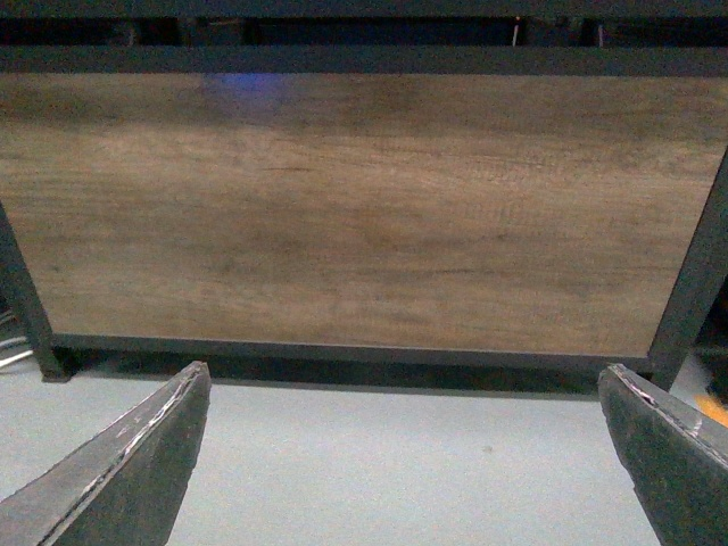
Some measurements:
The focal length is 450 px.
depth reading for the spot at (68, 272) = 65.1 cm.
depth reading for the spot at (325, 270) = 62.4 cm.
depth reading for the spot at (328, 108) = 51.2 cm.
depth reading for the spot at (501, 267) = 60.6 cm.
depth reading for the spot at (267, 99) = 51.2 cm.
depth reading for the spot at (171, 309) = 67.7 cm.
